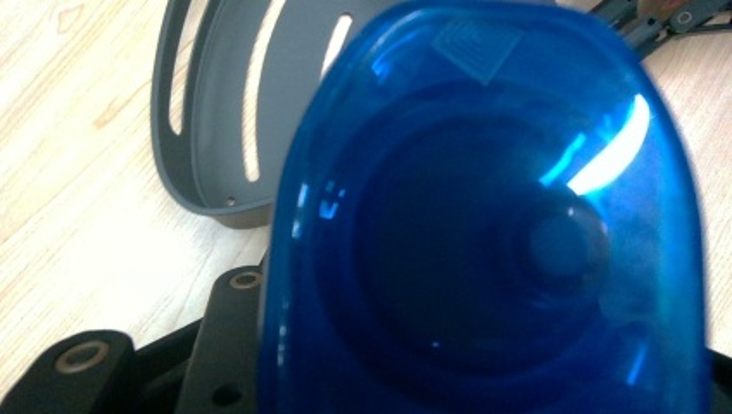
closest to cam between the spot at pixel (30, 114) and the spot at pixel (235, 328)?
the spot at pixel (235, 328)
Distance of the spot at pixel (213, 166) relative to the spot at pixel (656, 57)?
roughly 25.4 centimeters
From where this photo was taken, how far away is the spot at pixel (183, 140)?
roughly 18.6 centimeters
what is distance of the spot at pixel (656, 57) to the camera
roughly 21.0 centimeters
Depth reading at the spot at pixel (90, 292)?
roughly 18.7 centimeters
